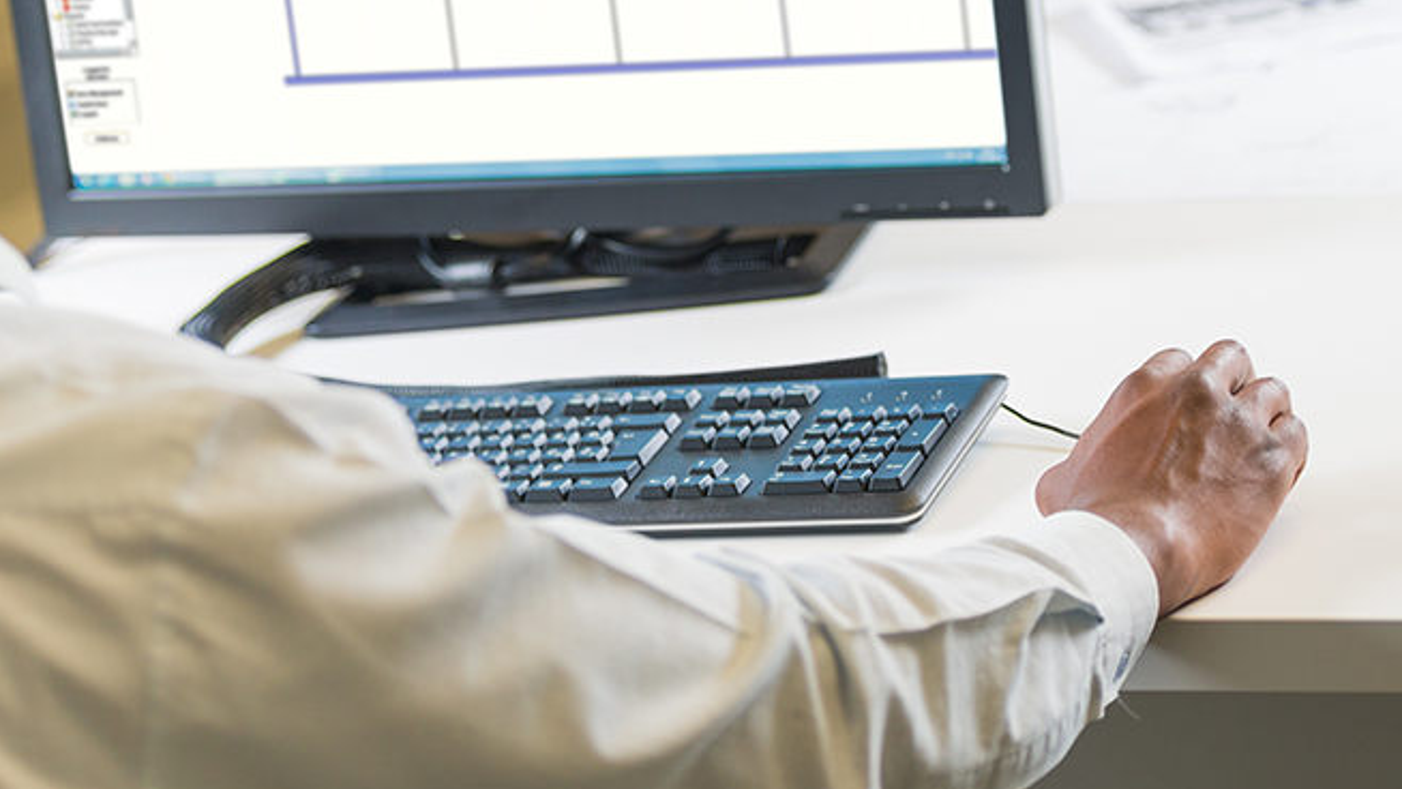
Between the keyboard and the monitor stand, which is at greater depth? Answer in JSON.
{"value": "monitor stand"}
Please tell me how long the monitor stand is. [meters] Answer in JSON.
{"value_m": 0.28}
